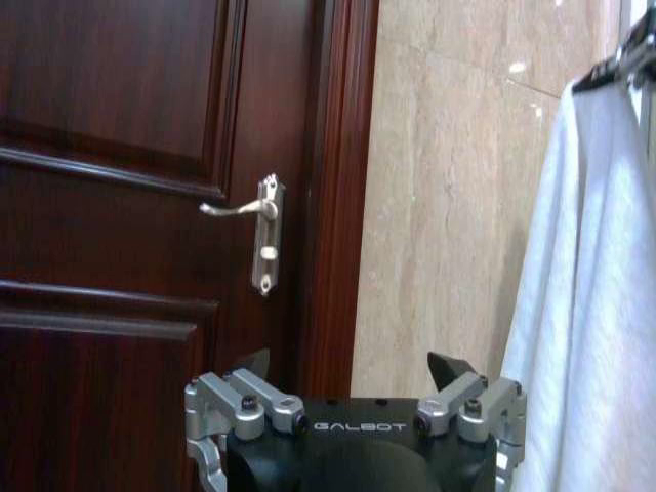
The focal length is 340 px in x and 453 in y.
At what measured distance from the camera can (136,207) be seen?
0.49 m

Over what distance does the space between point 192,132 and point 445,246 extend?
0.42 meters

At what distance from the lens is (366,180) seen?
48.9 cm

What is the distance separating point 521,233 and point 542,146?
12.8 centimetres

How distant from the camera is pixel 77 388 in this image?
0.47 m

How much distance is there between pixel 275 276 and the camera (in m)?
0.54

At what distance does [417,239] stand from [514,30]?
336mm

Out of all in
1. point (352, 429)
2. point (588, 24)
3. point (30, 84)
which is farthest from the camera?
point (588, 24)

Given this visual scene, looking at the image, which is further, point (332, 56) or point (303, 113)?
point (303, 113)

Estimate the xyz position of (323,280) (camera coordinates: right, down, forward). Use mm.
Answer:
(-17, 28, 456)

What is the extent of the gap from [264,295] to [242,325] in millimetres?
51

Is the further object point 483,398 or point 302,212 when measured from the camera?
point 302,212

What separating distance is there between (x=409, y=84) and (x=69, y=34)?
0.50 m

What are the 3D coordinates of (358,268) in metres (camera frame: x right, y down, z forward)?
(0.031, 0.015, 0.465)

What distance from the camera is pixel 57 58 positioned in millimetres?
460

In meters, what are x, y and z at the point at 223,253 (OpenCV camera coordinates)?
(-0.179, 0.000, 0.524)

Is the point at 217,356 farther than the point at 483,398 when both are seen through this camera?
Yes

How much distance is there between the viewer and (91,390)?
1.548ft

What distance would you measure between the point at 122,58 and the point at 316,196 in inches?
12.99

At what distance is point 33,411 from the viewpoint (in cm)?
45.1

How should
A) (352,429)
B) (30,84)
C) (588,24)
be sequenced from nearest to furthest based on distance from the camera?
(352,429)
(30,84)
(588,24)

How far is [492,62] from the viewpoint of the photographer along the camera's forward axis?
556 millimetres

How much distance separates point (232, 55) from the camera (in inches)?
20.80
